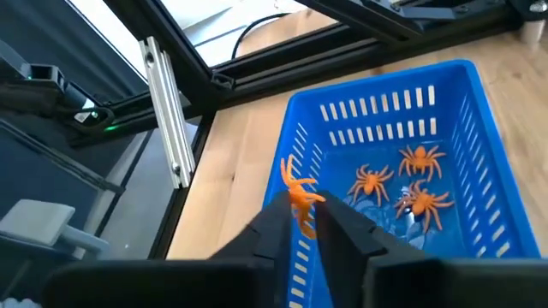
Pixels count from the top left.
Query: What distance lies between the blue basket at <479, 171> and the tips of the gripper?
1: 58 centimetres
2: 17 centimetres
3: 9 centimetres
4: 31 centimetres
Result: 3
